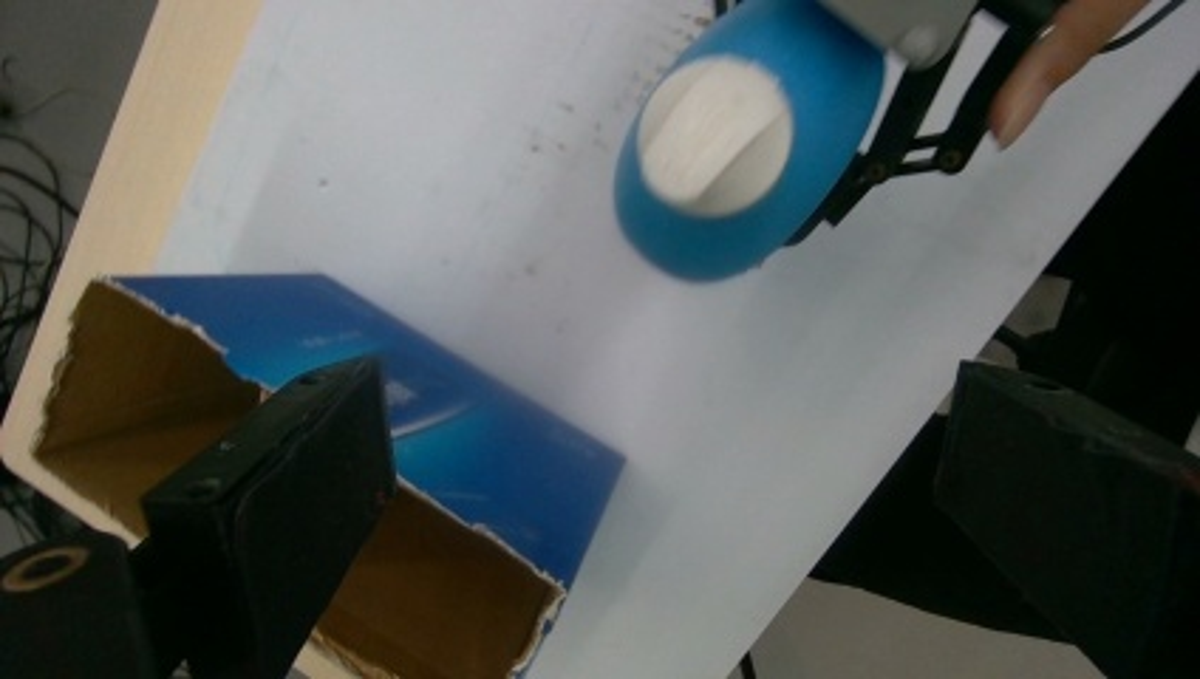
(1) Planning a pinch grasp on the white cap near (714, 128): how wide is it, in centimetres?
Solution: Approx. 3.2 centimetres
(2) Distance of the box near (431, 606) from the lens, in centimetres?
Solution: Approx. 33.7 centimetres
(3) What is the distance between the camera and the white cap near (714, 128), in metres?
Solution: Approx. 0.121 metres
